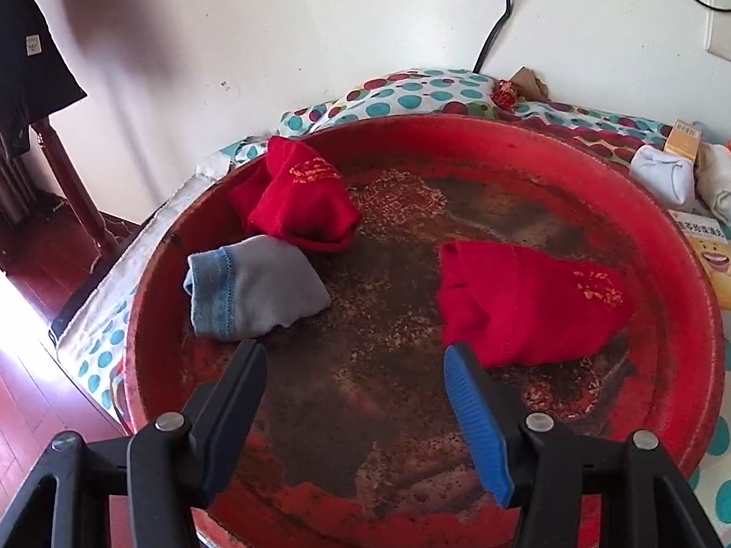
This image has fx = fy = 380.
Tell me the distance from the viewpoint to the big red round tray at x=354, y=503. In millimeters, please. ~135 millimeters.
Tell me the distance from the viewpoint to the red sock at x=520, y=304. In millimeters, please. ~154 millimeters.
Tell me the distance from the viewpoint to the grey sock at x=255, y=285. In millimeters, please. ~185 millimeters.
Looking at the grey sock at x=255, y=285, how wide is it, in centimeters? ~4.8 centimeters.
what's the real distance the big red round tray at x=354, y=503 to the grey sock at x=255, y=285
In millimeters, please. ~114 millimeters.
